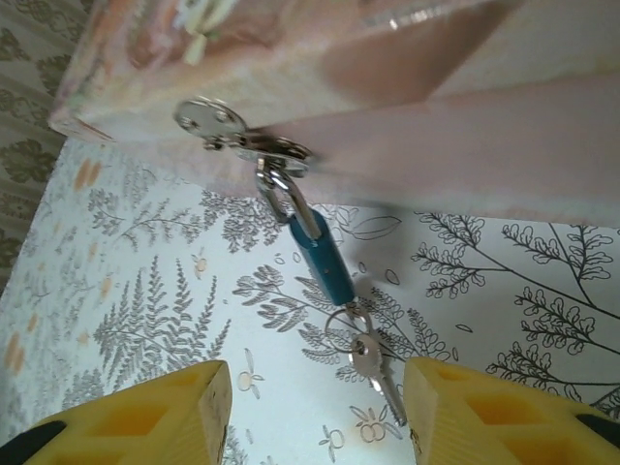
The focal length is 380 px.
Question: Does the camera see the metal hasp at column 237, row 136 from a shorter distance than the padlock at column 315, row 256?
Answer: Yep.

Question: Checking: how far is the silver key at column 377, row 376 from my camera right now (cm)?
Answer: Maybe 12.3 centimeters.

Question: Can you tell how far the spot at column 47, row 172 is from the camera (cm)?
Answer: Close to 58.5 centimeters.

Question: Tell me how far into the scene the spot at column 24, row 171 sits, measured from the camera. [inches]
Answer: Looks like 22.3 inches.

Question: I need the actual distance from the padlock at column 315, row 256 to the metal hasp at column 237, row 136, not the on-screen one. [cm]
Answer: I get 4.2 centimeters.

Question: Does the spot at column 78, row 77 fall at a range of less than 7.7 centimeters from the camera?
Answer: Nope.

